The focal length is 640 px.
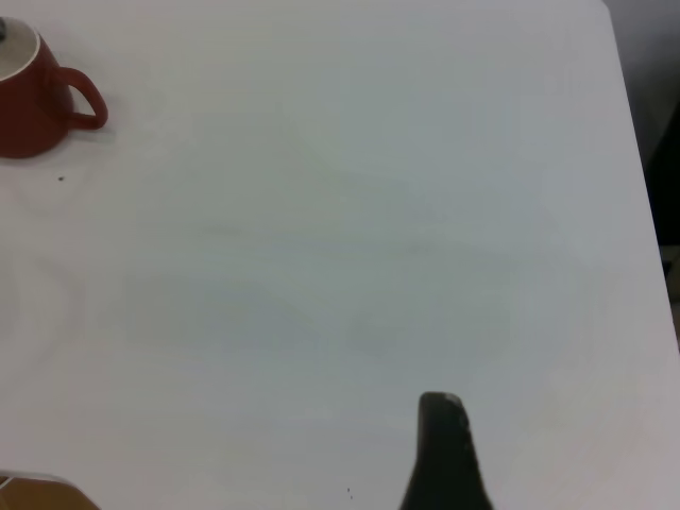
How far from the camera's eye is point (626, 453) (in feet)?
1.479

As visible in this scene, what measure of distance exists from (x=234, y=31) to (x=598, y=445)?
19.21 inches

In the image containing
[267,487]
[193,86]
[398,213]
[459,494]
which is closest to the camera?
[459,494]

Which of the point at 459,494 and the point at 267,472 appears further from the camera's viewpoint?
the point at 267,472

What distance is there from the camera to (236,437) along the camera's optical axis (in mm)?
447

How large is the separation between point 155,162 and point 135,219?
59 mm

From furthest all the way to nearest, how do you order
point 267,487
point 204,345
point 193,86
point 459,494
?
point 193,86 > point 204,345 > point 267,487 > point 459,494

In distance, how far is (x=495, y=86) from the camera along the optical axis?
2.012 ft

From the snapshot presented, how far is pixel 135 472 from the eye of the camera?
0.434 metres

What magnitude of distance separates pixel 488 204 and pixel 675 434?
8.69 inches

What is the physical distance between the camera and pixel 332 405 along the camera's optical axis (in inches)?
18.11

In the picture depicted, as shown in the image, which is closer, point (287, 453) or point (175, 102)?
point (287, 453)

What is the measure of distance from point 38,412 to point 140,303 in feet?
0.334

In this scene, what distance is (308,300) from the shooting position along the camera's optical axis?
0.499m

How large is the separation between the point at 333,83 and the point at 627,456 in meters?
0.397

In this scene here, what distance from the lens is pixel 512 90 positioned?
0.612 m

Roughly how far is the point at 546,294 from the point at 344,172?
195 millimetres

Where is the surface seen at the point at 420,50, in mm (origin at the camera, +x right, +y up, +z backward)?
(84, 205, -634)

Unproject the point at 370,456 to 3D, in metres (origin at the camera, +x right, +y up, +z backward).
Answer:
(0.025, -0.134, -0.444)

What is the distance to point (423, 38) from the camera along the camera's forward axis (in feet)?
2.103

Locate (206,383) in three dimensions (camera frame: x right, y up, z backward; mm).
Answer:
(-91, -88, -465)

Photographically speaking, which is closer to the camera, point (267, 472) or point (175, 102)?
point (267, 472)

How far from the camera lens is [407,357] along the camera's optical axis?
47.9 centimetres
